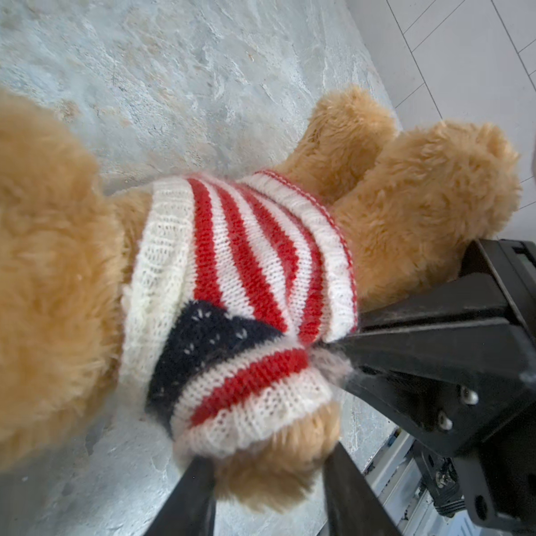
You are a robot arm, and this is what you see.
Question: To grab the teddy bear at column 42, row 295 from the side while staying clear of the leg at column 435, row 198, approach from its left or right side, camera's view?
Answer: left

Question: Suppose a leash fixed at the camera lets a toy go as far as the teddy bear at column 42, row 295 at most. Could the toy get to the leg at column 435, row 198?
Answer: no

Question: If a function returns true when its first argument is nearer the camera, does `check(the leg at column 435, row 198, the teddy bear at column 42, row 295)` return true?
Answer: no

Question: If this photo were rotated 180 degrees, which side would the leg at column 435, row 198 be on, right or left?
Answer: left

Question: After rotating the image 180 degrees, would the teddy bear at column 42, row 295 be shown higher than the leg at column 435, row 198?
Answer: yes

